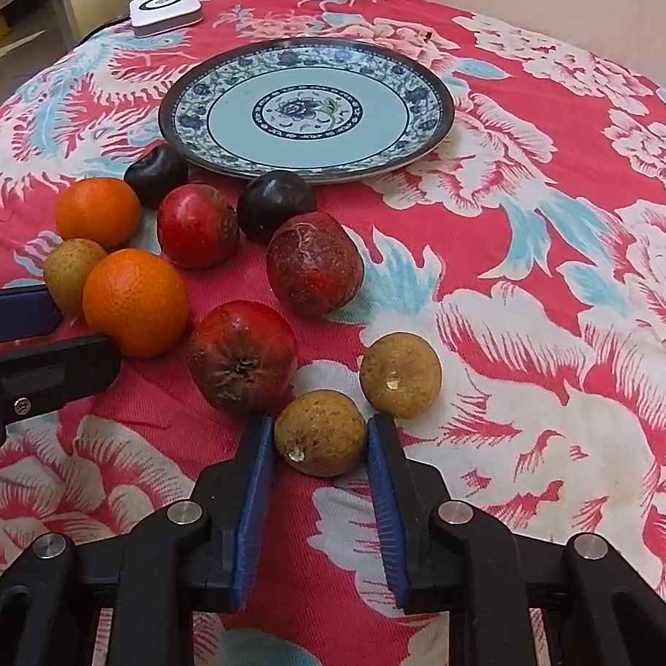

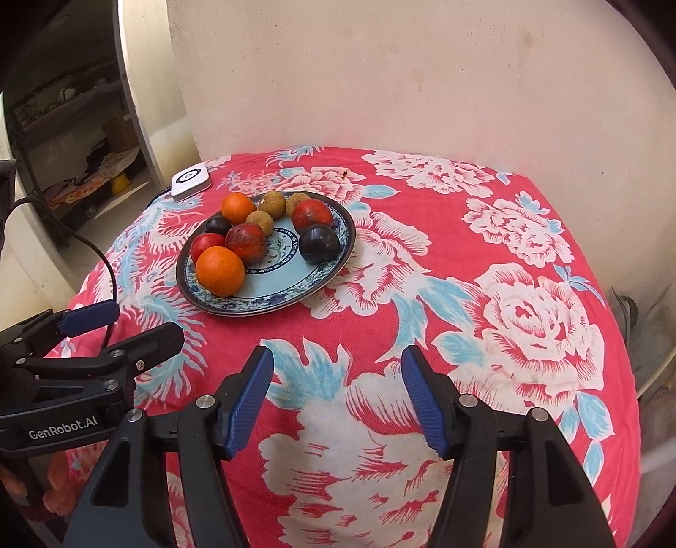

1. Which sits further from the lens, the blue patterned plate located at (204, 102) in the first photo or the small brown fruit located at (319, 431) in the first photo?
The blue patterned plate
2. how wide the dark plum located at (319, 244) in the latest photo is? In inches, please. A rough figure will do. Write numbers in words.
One inch
